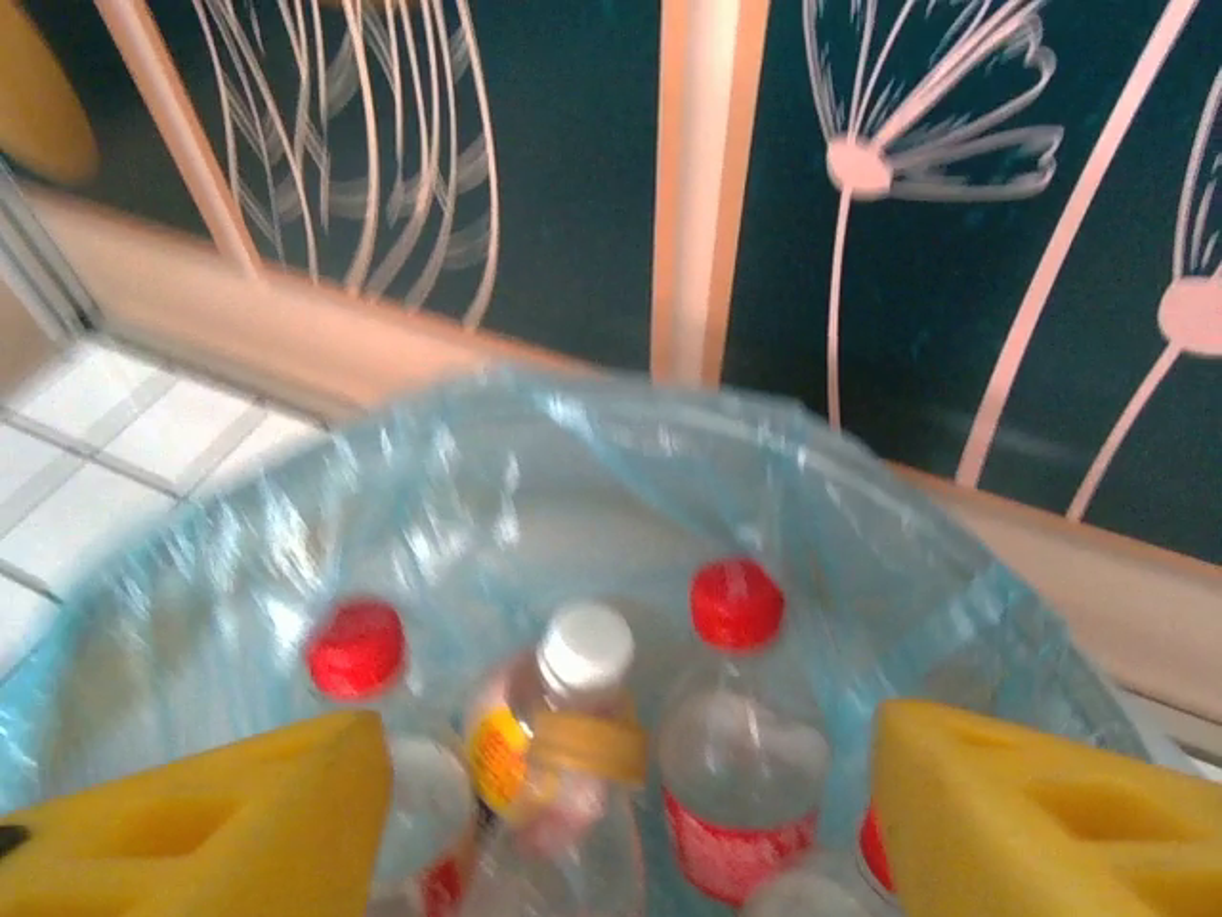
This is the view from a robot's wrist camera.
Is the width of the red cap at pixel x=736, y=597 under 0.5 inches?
No
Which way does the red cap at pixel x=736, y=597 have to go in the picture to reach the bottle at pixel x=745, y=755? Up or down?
down
